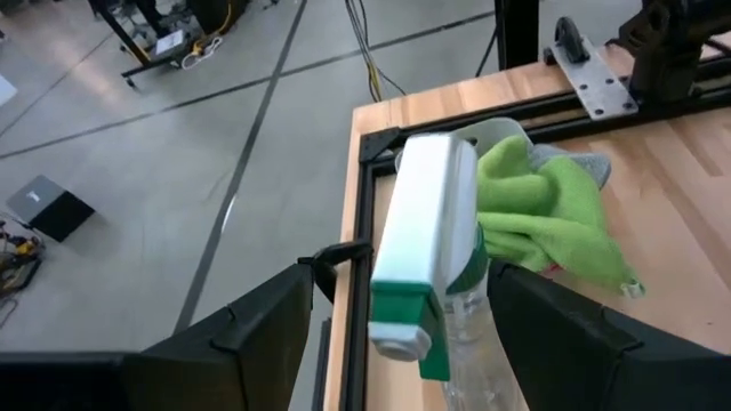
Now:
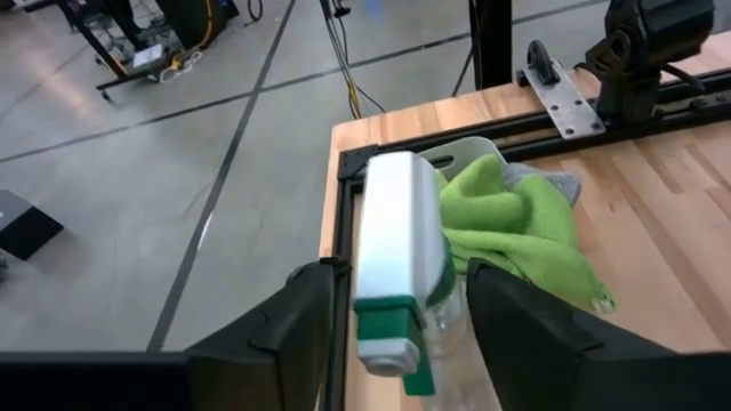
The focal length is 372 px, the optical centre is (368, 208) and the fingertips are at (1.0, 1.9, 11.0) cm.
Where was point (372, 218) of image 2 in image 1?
[401, 201]
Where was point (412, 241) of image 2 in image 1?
[440, 225]
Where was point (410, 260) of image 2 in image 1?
[434, 246]
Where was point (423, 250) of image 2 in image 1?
[451, 235]
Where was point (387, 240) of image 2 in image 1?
[413, 224]
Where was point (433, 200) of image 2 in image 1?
[470, 182]
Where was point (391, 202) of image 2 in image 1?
[422, 185]
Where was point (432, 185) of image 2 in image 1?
[471, 166]
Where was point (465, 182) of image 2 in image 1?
[489, 163]
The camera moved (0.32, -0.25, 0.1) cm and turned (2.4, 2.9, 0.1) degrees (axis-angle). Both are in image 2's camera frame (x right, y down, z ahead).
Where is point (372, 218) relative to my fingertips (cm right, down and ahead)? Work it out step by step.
In image 1: (401, 201)
Lens distortion: small
With the camera's turn undone = (401, 201) rotated by (-2.4, -2.9, -0.1) degrees = (382, 217)
Shift in x = 382 − 372 = 10 px
Pixels from centre = 382 − 368 = 14 px
Depth = (focal length × move right − pixels from centre × move ahead) ÷ shift = (372 × 0.32 − 14 × 0.1) ÷ 10 = (119.04 − 1.4) ÷ 10 = 117.64 ÷ 10 = 11.8 cm
Right of the camera = (x − centre x) × depth ÷ focal length = (372 − 368) × 11.8 ÷ 372 = 0.1 cm
Down from the camera = (y − centre y) × depth ÷ focal length = (218 − 208) × 11.8 ÷ 372 = 0.3 cm
From the fingertips = (right, down, depth) − fingertips = (0.1, 0.3, 11.8) − (1.0, 1.9, 11.0) = (-0.9, -1.6, 0.8) cm
Between the fingers? maybe
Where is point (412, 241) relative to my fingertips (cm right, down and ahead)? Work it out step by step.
In image 1: (440, 225)
Lens distortion: small, but the shift is too small to rely on once the turn is undone
Depth by eye ≈ 10.3 cm
Right of the camera = (x − centre x) × depth ÷ focal length = (412 − 368) × 10.3 ÷ 372 = 1.2 cm
Down from the camera = (y − centre y) × depth ÷ focal length = (241 − 208) × 10.3 ÷ 372 = 0.9 cm
From the fingertips = (right, down, depth) − fingertips = (1.2, 0.9, 10.3) − (1.0, 1.9, 11.0) = (0.2, -1.0, -0.7) cm
Between the fingers? maybe
